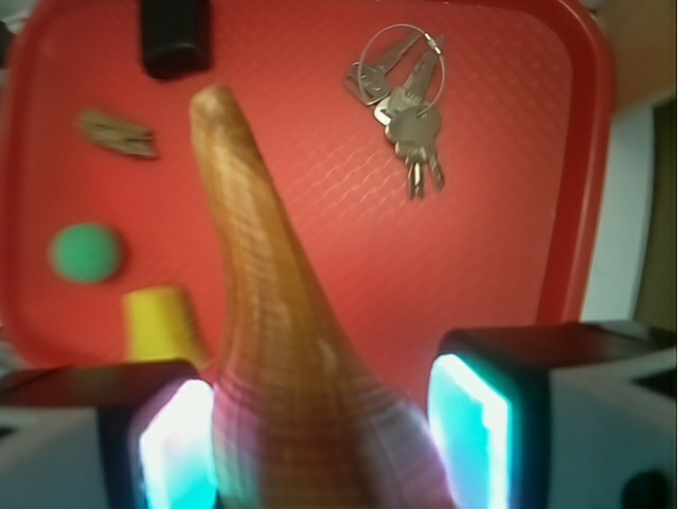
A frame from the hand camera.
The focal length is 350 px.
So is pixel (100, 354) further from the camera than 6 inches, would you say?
yes
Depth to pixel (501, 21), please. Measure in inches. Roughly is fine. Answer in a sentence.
That's 8 inches.
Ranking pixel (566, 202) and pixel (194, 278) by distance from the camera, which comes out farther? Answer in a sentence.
Pixel (194, 278) is further.
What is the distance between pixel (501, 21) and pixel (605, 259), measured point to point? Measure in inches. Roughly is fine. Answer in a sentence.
It's about 6 inches.
